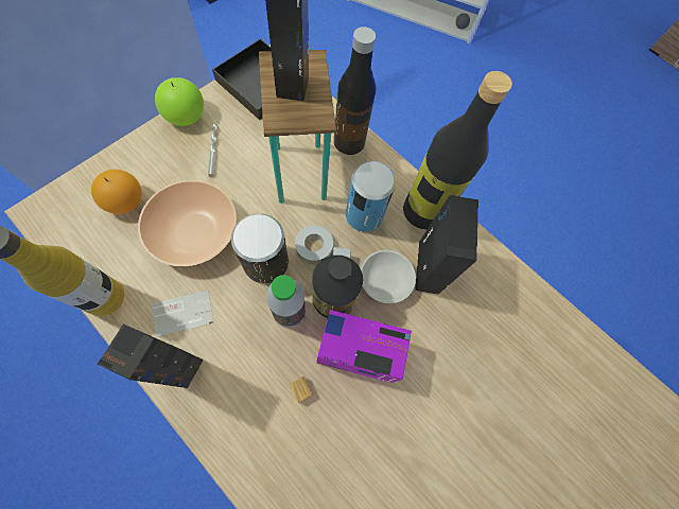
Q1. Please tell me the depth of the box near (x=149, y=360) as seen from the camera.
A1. 41.6 cm.

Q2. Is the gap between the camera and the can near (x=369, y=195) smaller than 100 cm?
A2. Yes.

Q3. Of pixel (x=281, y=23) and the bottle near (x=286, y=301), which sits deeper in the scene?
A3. The bottle near (x=286, y=301).

